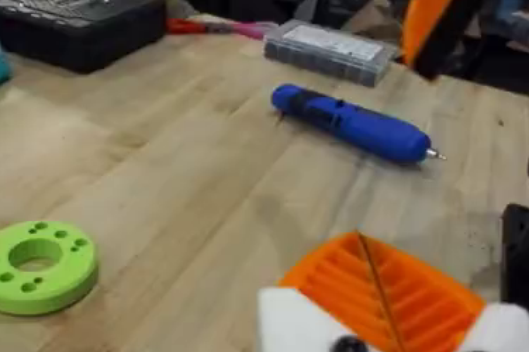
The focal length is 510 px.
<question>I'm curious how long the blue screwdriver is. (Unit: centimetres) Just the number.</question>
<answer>21.9</answer>
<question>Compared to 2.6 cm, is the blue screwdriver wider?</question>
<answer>yep</answer>
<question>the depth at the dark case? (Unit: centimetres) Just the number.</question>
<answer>67.1</answer>
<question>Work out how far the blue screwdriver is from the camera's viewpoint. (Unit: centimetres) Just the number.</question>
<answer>60.3</answer>
